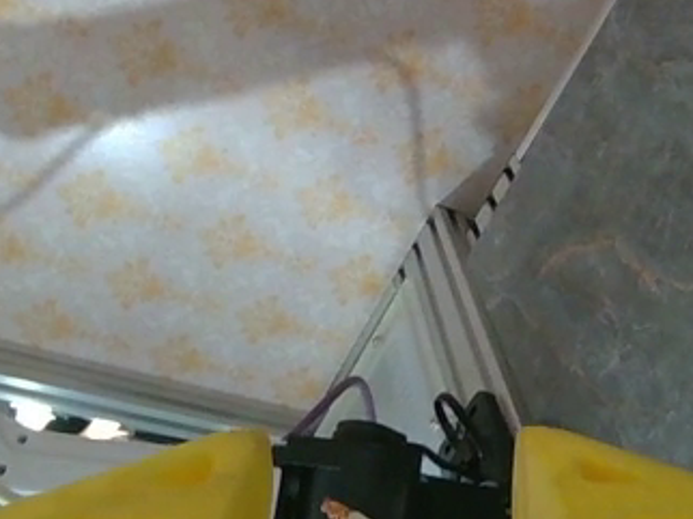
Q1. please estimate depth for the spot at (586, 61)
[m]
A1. 0.580 m

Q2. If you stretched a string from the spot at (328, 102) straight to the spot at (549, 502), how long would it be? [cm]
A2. 62.9 cm

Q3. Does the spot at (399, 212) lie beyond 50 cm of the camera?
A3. Yep

